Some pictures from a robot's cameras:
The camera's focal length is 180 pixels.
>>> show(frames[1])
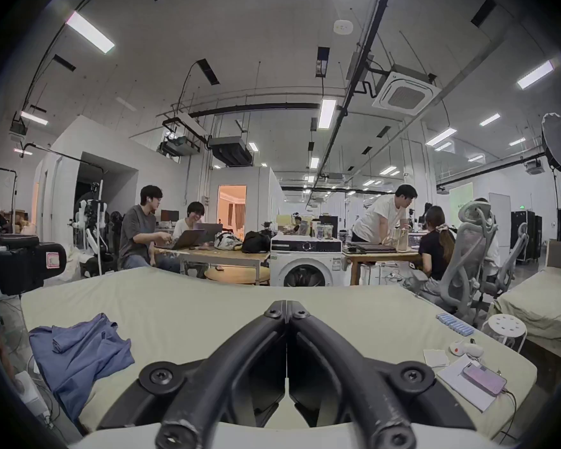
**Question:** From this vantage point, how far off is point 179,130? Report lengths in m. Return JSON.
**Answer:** {"answer_m": 4.83}

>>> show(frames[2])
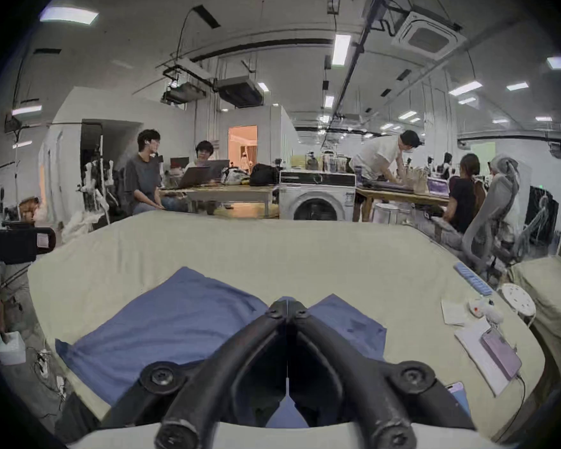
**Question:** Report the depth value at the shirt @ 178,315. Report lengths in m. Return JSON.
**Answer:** {"answer_m": 0.33}

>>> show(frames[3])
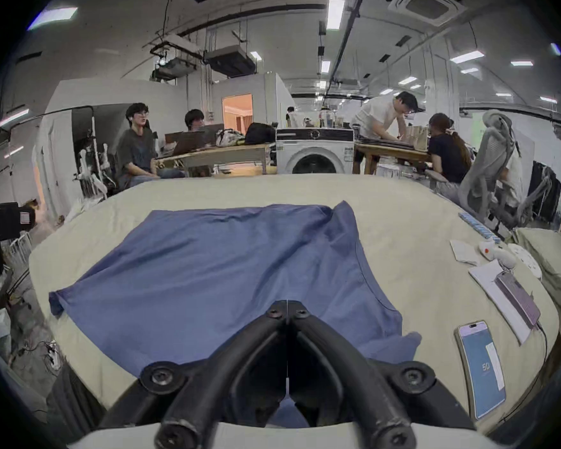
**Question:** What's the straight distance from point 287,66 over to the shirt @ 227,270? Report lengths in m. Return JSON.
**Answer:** {"answer_m": 8.69}

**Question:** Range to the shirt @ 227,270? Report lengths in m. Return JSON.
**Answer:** {"answer_m": 0.30}

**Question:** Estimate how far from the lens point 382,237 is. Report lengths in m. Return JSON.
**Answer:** {"answer_m": 0.37}

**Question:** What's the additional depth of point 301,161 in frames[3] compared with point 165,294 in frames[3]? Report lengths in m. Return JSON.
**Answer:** {"answer_m": 1.08}

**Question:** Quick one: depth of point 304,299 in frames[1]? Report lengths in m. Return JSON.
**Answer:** {"answer_m": 0.92}

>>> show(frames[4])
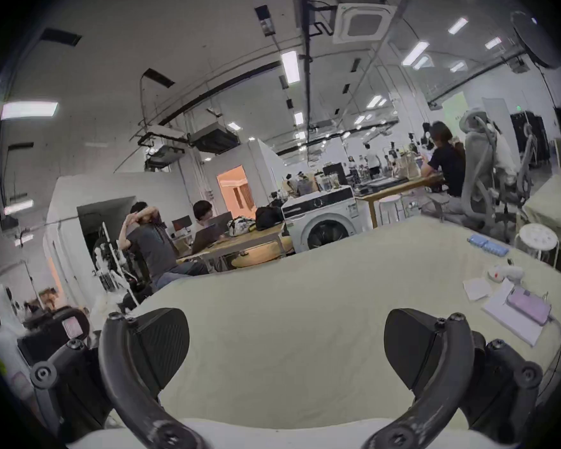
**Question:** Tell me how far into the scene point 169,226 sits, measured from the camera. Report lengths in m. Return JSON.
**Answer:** {"answer_m": 4.90}

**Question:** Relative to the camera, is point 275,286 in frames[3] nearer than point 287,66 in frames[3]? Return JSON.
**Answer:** {"answer": true}

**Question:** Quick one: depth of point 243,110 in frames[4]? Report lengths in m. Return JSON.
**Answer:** {"answer_m": 6.88}

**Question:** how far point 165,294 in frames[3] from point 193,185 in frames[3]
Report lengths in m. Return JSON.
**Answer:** {"answer_m": 0.83}

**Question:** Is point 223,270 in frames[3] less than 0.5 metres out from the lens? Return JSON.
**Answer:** {"answer": true}

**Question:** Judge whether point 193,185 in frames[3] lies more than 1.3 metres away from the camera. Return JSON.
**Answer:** {"answer": false}

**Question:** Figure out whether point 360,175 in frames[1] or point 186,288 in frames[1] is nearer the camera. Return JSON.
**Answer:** {"answer": "point 186,288 in frames[1]"}

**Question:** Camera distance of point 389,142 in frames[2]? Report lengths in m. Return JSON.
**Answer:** {"answer_m": 1.62}

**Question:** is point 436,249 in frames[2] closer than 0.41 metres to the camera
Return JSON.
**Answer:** {"answer": false}

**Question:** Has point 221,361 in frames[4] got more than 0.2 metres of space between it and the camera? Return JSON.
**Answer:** {"answer": true}

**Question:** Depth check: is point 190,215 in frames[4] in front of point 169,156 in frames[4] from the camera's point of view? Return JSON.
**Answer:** {"answer": false}

